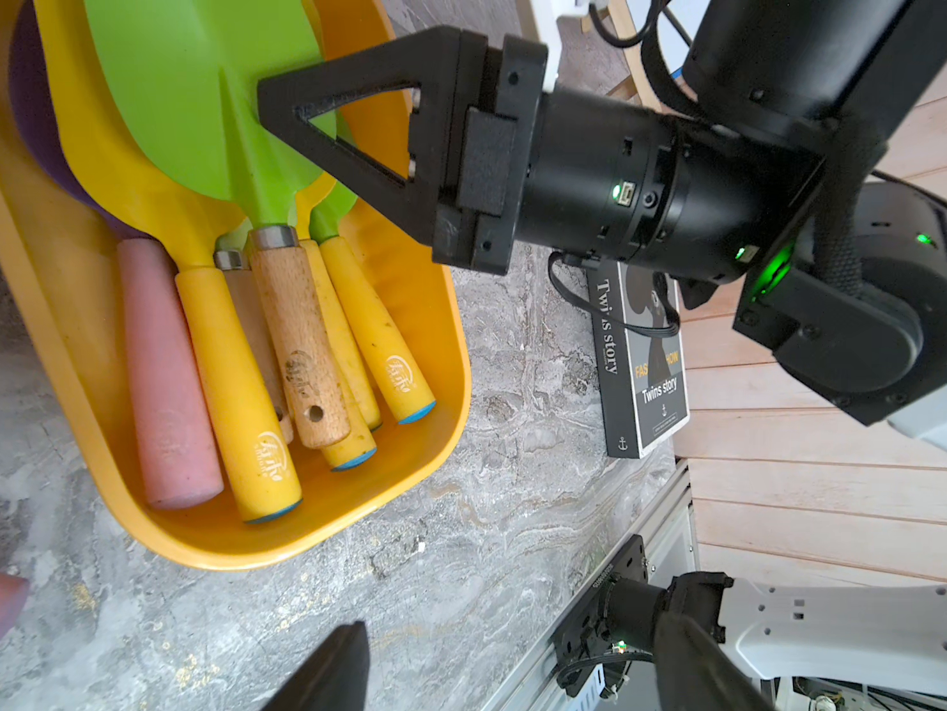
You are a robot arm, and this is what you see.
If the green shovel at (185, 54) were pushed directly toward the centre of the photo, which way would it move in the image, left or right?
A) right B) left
A) right

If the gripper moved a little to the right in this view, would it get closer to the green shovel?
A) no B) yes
A) no

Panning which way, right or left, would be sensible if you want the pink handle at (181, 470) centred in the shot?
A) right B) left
B) left

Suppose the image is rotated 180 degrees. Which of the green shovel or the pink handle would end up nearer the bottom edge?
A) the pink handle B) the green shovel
B) the green shovel

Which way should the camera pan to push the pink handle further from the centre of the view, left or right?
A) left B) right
B) right

